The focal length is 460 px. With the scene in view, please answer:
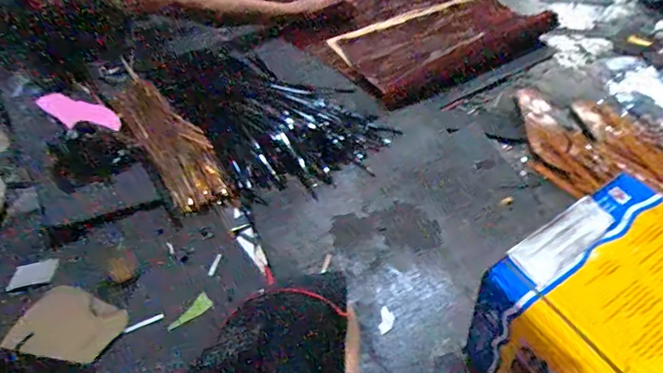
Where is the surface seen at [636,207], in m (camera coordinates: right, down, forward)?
(0.346, 0.024, 0.523)

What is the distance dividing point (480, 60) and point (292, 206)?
63.4cm

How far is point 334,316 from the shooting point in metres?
0.56

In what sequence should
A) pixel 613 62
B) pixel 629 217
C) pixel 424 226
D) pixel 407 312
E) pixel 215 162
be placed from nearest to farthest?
pixel 629 217, pixel 407 312, pixel 424 226, pixel 215 162, pixel 613 62

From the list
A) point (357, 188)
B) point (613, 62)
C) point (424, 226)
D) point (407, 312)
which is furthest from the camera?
point (613, 62)

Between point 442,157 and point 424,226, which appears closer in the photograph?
point 424,226

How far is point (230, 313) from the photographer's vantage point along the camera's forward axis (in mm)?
570

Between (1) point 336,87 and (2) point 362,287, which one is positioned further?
(1) point 336,87

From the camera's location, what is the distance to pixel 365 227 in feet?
2.82

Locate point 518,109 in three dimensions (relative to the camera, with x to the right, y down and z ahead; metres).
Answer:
(0.419, -0.173, 1.032)

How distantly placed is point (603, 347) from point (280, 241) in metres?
0.56

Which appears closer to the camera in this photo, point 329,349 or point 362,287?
point 329,349

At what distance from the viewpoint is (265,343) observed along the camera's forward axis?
55.6 centimetres

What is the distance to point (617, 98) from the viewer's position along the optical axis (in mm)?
1055

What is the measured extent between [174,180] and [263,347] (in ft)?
1.66

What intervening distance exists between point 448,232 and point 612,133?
0.43 meters

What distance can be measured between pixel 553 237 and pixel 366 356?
325mm

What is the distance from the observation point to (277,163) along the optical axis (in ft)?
3.45

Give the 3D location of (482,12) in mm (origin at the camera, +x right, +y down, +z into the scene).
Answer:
(422, -486, 1285)

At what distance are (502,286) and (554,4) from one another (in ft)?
3.76

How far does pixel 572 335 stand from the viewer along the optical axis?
17.42 inches

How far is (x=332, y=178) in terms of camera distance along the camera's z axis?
942mm

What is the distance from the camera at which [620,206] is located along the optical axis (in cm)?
52.8
